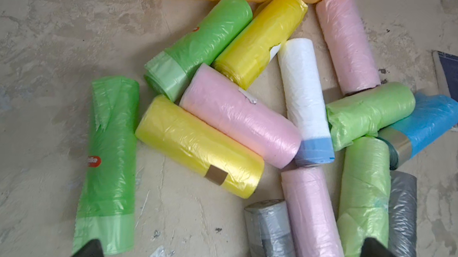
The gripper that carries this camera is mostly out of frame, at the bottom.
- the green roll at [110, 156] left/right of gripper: Left
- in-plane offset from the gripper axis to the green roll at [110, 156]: 106 mm left, then 55 mm down
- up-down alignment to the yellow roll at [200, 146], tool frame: 61 mm down
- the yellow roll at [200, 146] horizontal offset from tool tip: 32 mm left
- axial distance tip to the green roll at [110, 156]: 119 mm
